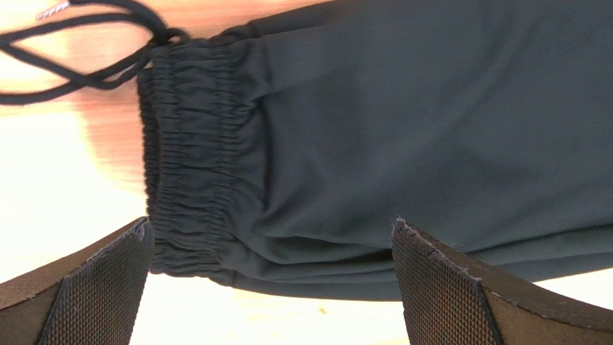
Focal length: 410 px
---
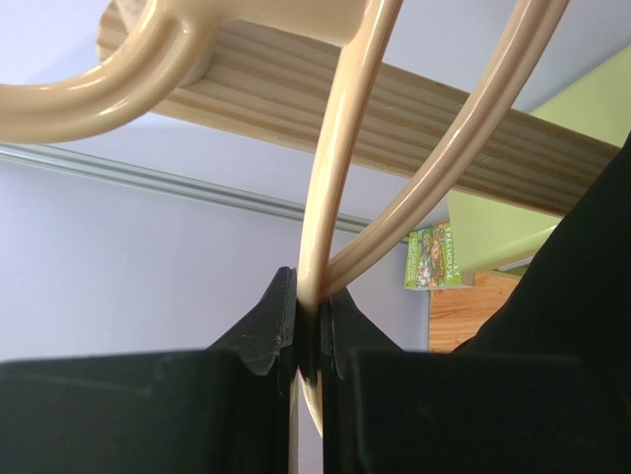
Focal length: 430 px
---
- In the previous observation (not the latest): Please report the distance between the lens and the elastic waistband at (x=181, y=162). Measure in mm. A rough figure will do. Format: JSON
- {"result_mm": 203}
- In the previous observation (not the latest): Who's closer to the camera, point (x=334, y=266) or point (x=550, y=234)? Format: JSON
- {"result": "point (x=334, y=266)"}
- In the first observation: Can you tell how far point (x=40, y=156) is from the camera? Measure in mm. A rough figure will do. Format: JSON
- {"result_mm": 213}
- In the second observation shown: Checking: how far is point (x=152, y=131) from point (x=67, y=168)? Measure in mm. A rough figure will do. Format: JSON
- {"result_mm": 222}
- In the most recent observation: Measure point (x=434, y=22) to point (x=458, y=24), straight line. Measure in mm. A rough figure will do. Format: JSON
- {"result_mm": 22}
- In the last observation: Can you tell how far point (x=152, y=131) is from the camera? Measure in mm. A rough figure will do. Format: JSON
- {"result_mm": 715}
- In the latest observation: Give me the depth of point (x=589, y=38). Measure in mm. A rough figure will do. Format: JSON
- {"result_mm": 381}
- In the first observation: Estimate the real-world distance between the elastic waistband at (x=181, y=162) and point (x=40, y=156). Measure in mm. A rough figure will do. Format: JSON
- {"result_mm": 83}
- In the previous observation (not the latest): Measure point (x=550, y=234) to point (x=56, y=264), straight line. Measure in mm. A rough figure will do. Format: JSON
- {"result_mm": 328}
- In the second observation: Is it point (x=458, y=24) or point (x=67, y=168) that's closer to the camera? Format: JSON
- {"result": "point (x=458, y=24)"}
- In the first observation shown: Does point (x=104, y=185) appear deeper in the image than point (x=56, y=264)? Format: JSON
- {"result": true}
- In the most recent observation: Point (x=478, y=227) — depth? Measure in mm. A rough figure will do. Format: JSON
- {"result_mm": 527}
